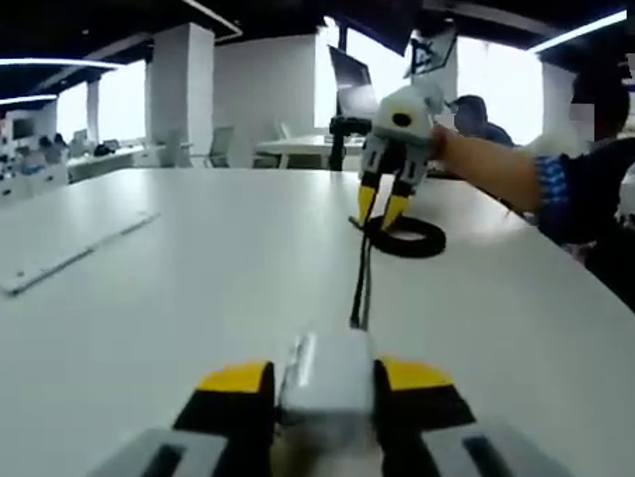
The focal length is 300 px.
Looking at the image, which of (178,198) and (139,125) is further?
(139,125)

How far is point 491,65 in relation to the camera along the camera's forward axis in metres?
3.779

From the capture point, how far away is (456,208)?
1.533 ft

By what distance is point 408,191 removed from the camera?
334 mm

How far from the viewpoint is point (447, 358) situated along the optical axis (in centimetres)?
14.9

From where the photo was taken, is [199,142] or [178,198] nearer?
[178,198]

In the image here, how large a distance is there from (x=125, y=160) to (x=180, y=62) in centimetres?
220.7

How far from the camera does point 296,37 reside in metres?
4.212

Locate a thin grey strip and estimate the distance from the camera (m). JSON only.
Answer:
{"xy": [74, 257], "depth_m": 0.247}

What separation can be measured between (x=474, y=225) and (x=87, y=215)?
0.624 metres

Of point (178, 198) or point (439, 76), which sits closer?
point (178, 198)

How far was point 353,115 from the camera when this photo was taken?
0.856m

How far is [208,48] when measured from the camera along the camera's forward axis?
3952 millimetres

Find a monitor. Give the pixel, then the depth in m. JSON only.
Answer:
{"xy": [355, 79], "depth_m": 0.911}

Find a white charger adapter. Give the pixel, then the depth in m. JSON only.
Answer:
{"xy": [327, 373], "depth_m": 0.096}

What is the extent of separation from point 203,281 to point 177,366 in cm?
10.0

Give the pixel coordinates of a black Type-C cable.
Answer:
(359, 289)

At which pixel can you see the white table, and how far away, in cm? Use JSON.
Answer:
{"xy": [145, 310], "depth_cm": 18.4}

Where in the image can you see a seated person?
[477,114]

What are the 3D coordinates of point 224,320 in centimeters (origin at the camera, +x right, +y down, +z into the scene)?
(-6.1, 5.5, 18.4)

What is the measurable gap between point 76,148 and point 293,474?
13.652ft

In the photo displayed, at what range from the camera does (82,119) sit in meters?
4.738

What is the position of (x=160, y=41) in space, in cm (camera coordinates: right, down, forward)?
(-254.4, -313.2, 346.9)
